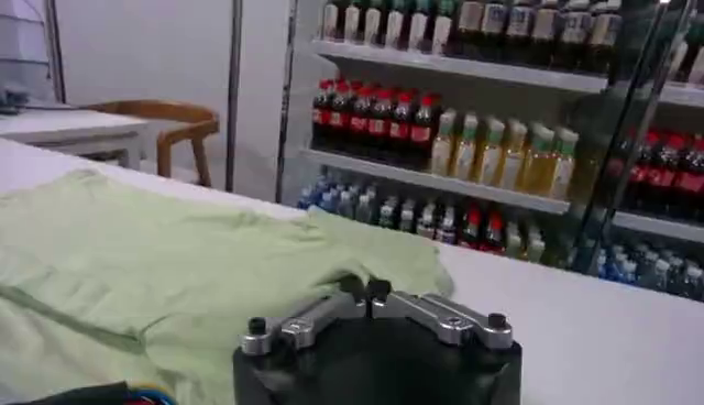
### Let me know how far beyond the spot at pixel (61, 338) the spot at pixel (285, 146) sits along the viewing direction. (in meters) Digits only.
0.953

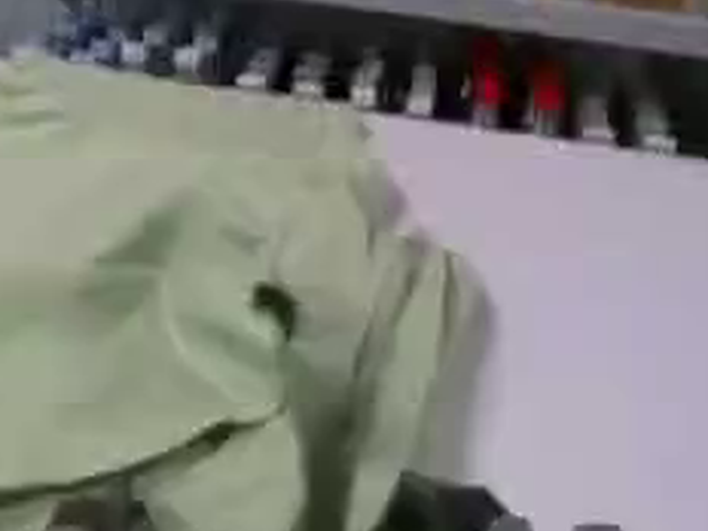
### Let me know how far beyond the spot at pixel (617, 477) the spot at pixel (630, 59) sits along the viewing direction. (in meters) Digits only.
1.127

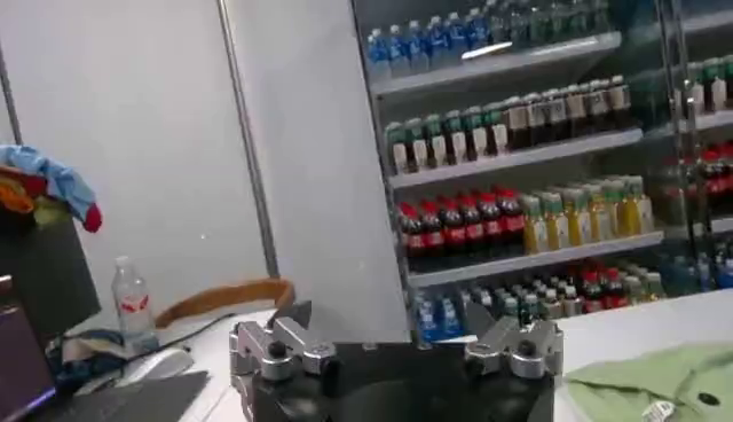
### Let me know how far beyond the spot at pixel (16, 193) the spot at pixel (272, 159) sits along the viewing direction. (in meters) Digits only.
1.192

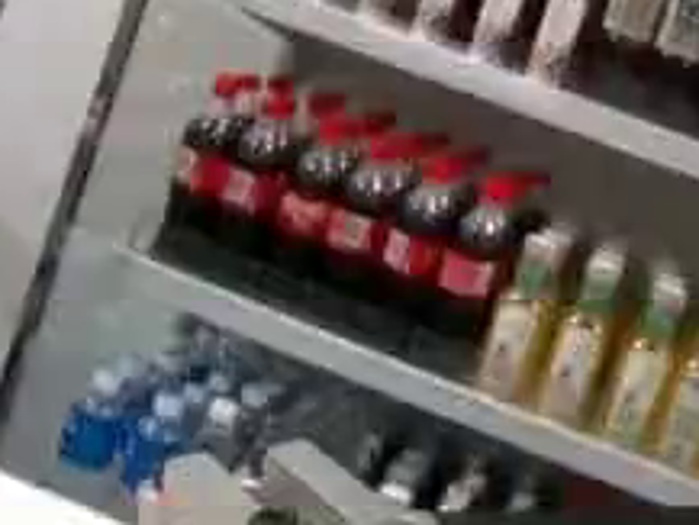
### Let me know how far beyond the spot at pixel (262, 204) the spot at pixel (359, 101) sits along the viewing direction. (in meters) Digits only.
0.279

